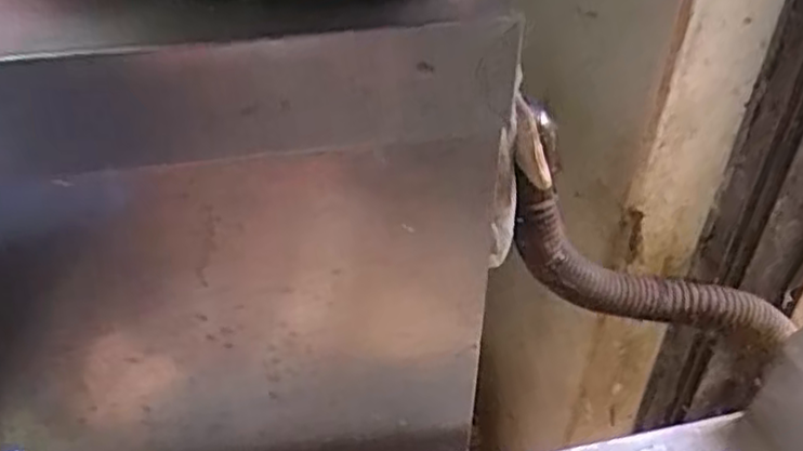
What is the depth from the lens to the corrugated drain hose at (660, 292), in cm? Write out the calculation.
Edges: (515, 109), (787, 339)
Real size parallel to the image plane ~ 25.9 cm
Size in pixels = sqrt((787 - 515)**2 + (339 - 109)**2) = 356 px
Focal length ~ 780 px
Depth = focal length * real size / size in pixels = 780 * 25.9 / 356 = 56.7 cm
